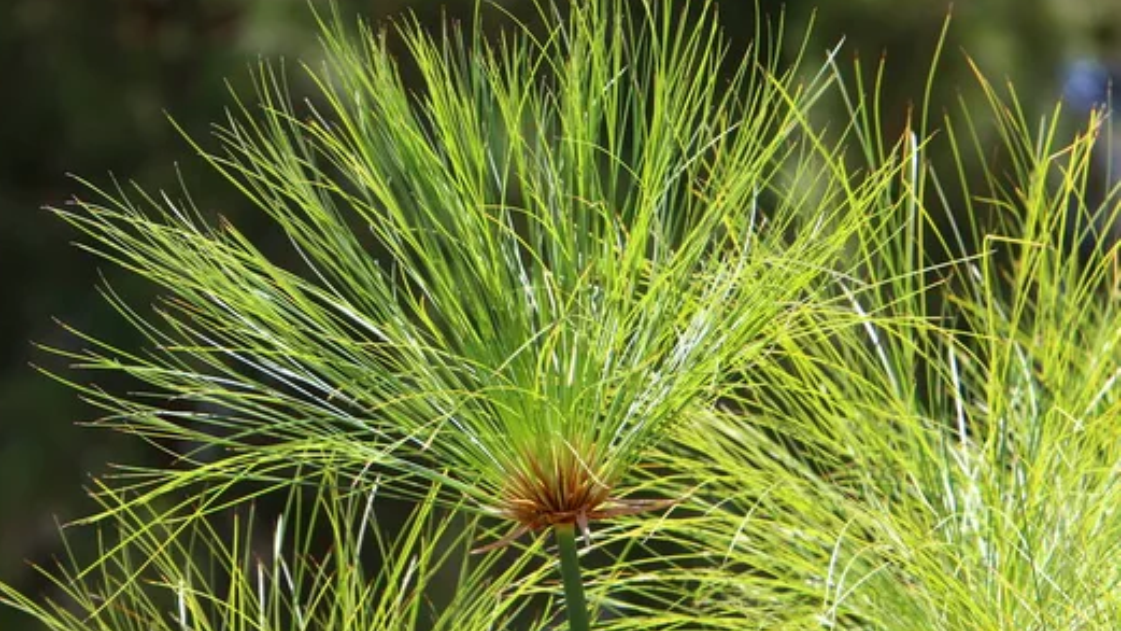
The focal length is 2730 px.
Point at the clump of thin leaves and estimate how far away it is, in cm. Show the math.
Location: (478, 253)
Edge pixels: (78, 362), (814, 149)
Size in pixels = √((814 − 78)² + (362 − 149)²) = 766 px
True size ≈ 33.0 cm
Distance = focal length × true size / size in pixels = 2730 × 33.0 / 766 = 117.6 cm
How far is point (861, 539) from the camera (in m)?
1.287
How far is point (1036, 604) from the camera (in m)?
1.193
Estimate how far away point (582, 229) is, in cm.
117.4
